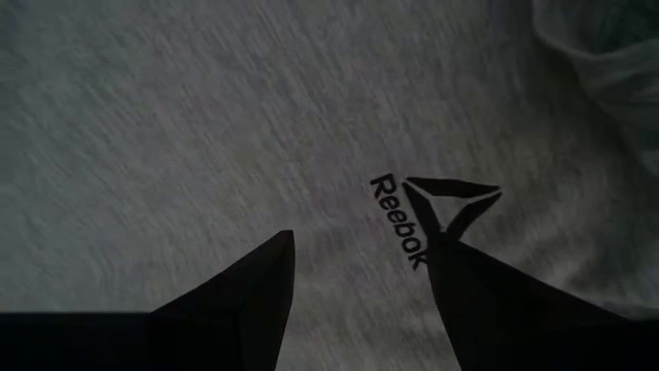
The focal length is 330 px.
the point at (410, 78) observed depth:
10 cm
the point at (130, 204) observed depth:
14 cm
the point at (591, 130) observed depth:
9 cm
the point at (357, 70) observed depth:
10 cm
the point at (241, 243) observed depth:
14 cm
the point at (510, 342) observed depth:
6 cm
